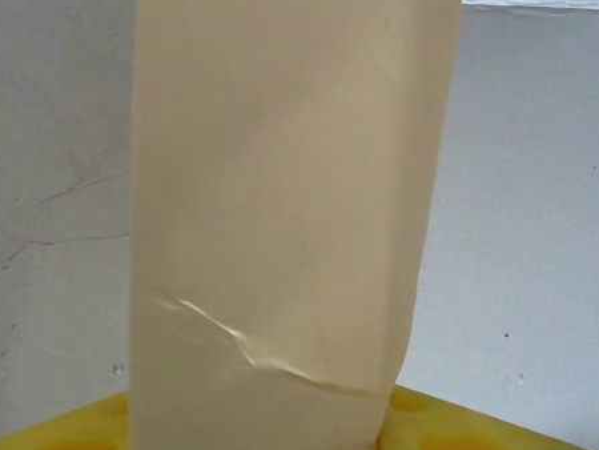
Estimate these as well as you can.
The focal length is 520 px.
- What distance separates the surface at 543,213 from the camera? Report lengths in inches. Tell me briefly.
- The surface at 543,213 lies at roughly 8.7 in from the camera.
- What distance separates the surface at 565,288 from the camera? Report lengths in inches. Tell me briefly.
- The surface at 565,288 lies at roughly 8.8 in from the camera.
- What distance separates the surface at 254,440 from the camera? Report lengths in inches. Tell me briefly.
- The surface at 254,440 lies at roughly 2.6 in from the camera.
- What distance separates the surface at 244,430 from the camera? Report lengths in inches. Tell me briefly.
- The surface at 244,430 lies at roughly 2.5 in from the camera.
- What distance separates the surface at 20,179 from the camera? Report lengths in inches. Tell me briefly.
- The surface at 20,179 lies at roughly 7.6 in from the camera.
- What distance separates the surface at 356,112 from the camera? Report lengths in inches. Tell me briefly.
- The surface at 356,112 lies at roughly 2.3 in from the camera.
